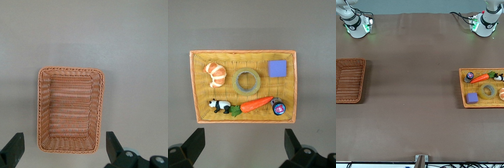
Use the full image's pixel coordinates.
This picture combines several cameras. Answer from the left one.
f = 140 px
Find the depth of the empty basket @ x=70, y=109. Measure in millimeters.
Roughly 576mm.
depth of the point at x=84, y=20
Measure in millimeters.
Roughly 535mm.
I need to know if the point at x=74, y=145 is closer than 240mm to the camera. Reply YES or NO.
NO.
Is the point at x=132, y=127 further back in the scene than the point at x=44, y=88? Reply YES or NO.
YES.
